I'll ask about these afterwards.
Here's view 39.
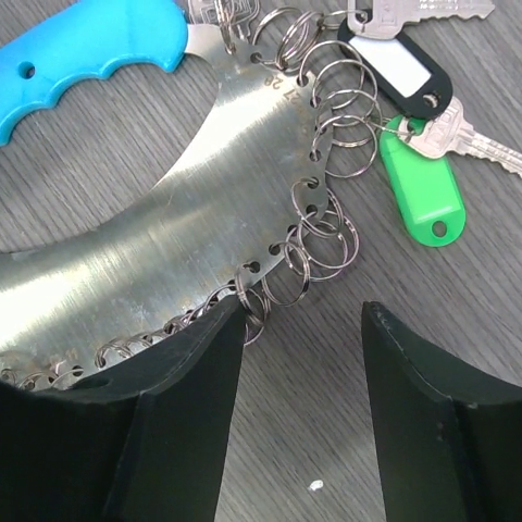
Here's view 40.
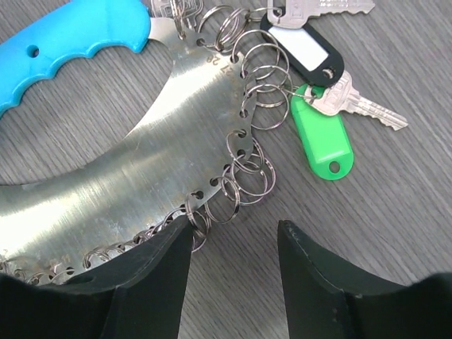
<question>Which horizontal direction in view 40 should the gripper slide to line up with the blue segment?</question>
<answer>left</answer>
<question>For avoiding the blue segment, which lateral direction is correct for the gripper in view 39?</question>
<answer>right</answer>
